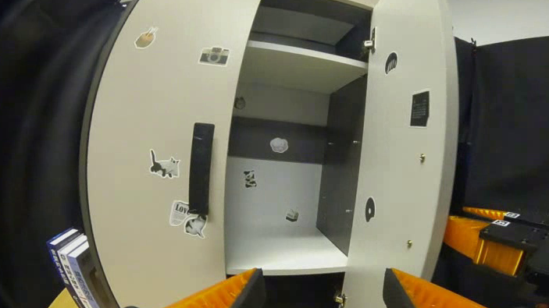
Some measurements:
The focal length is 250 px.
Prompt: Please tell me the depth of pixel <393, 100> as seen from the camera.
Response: ~30.7 cm

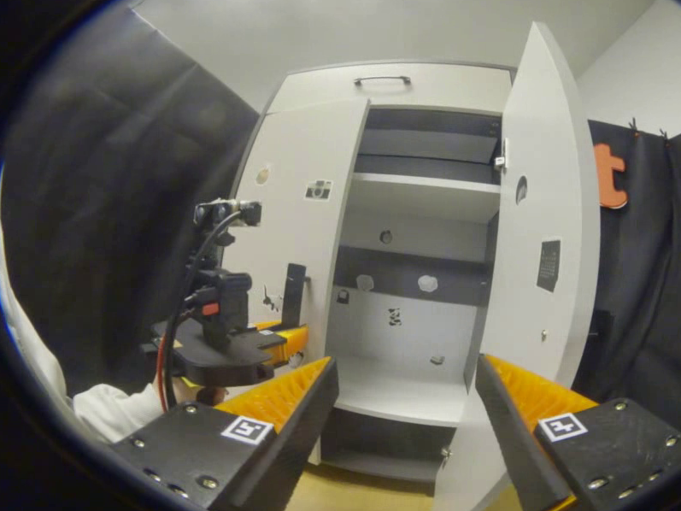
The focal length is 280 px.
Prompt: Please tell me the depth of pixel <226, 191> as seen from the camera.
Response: ~105.6 cm

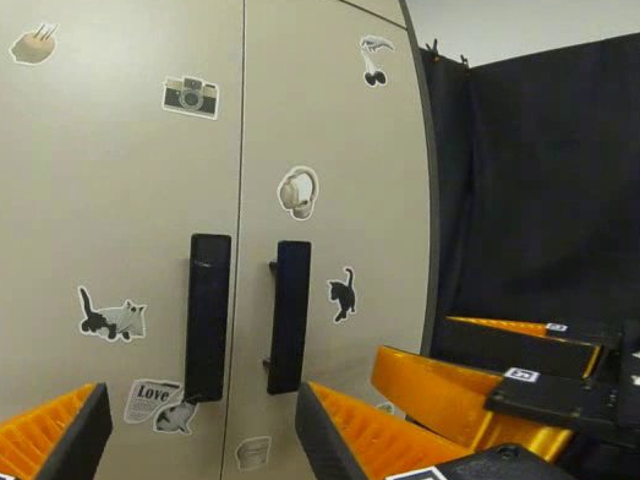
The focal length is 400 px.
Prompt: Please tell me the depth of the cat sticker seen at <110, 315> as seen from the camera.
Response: ~25.1 cm

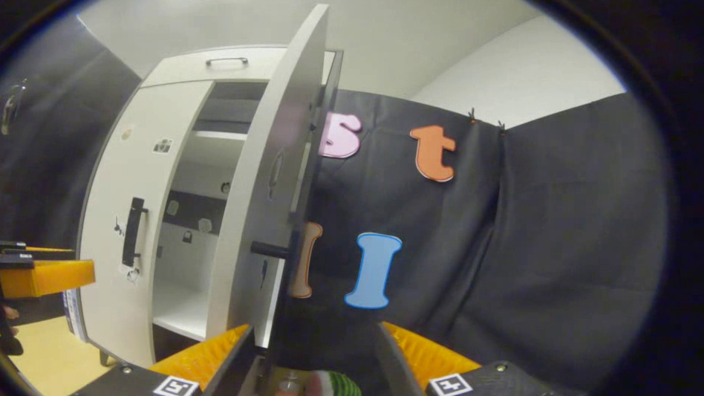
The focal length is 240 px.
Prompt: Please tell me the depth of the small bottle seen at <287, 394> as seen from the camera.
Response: ~50.2 cm

